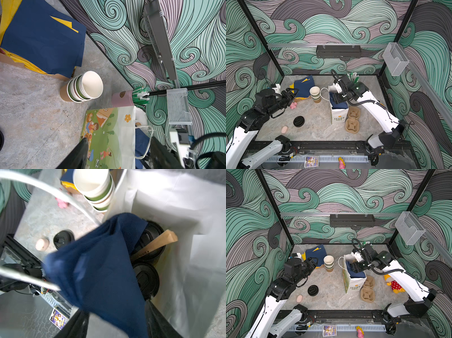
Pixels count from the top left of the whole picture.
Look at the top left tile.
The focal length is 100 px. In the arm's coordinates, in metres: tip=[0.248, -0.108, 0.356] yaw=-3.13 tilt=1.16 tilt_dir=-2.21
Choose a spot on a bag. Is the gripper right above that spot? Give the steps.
Bag: at (112, 131)
Spot straight below the gripper: (23, 131)
Error right in the image ≈ 0.202 m
Error up in the image ≈ -0.007 m
Image right, in the arm's axes = (cos(yaw), sin(yaw)) = (cos(-3.13), sin(-3.13)) = (-1.000, -0.012)
Image up, in the arm's axes = (-sin(yaw), cos(yaw)) = (0.012, -1.000)
Move = error right * image right + error up * image up = 0.202 * (-1.000, -0.012) + (-0.007) * (0.012, -1.000) = (-0.202, 0.005) m
Target = tip + move = (0.248, -0.108) + (-0.202, 0.005) = (0.046, -0.103) m
Distance to move = sqrt((-0.202)^2 + 0.005^2) = 0.202 m
Lined up (within 0.02 m)? 0.202 >= 0.02, so no
